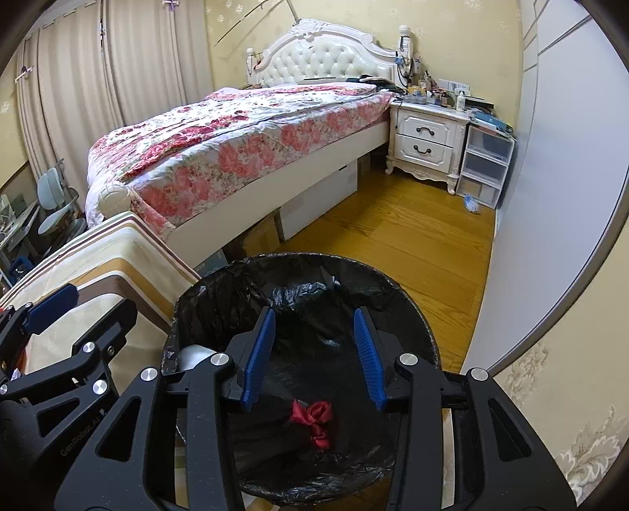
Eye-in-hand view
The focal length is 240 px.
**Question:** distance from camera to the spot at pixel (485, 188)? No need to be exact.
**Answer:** 51 in.

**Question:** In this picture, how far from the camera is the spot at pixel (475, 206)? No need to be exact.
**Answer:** 51 in.

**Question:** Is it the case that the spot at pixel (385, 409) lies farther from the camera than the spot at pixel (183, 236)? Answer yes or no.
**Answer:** No.

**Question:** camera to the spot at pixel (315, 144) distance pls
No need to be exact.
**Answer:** 39 in.

